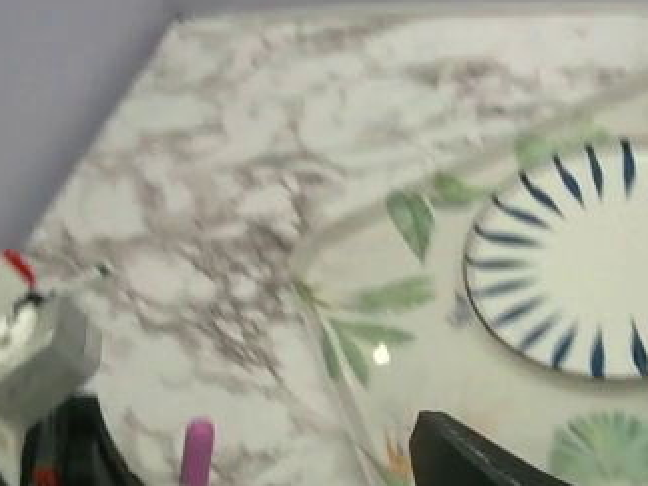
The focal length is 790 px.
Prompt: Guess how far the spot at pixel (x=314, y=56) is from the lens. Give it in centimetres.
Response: Close to 85.6 centimeters.

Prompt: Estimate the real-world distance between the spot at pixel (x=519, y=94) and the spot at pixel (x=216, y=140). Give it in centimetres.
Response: It comes to 29.7 centimeters.

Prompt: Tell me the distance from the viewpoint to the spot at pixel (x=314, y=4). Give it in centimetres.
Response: It's roughly 91.1 centimeters from the lens.

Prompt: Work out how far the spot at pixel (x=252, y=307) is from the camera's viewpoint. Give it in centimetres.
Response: I'd say 67.0 centimeters.

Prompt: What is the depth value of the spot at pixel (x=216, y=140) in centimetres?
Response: I'd estimate 82.4 centimeters.

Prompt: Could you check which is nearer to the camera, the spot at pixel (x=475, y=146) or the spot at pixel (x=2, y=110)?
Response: It's the spot at pixel (x=475, y=146).

